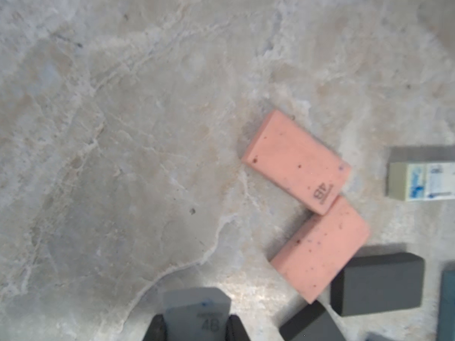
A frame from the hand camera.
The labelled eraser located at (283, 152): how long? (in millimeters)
46
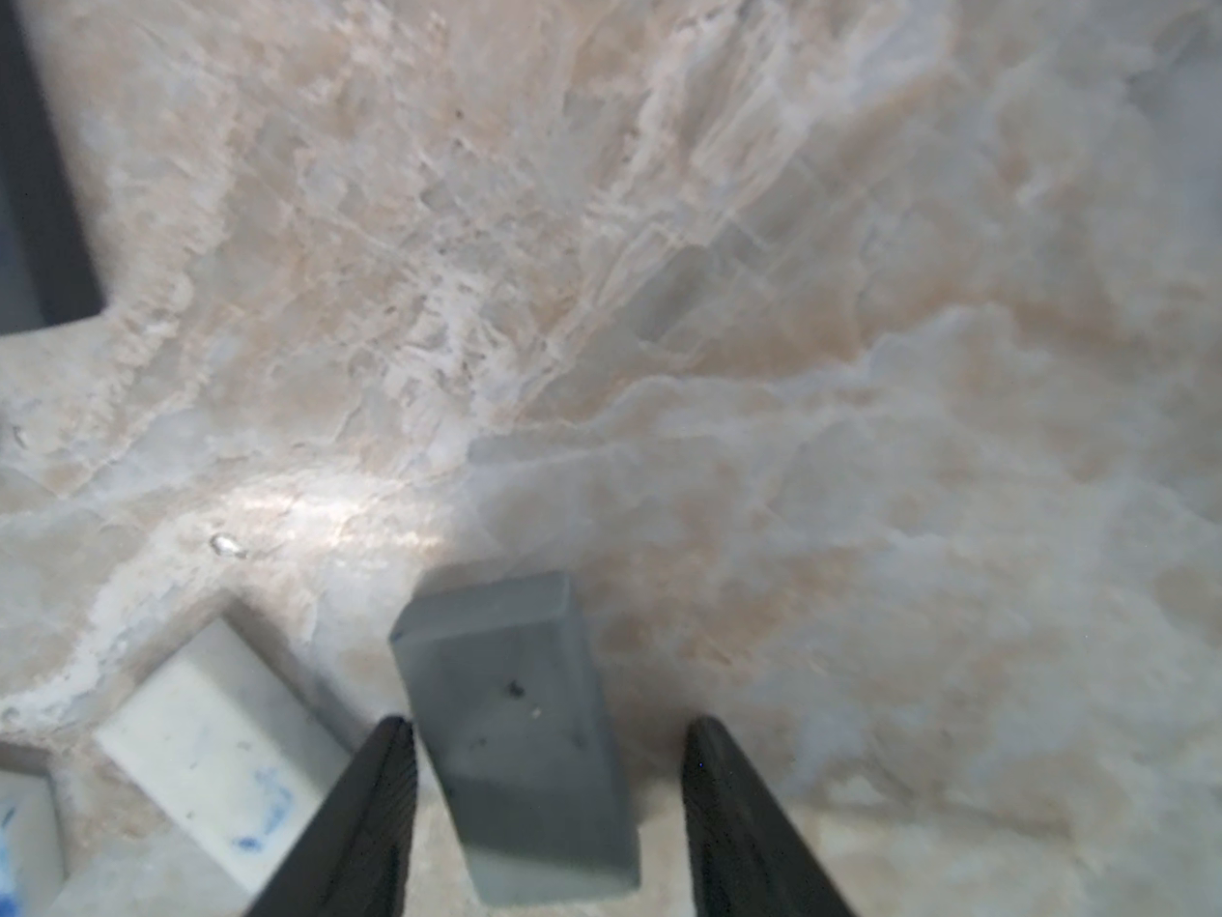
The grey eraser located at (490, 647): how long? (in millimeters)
45
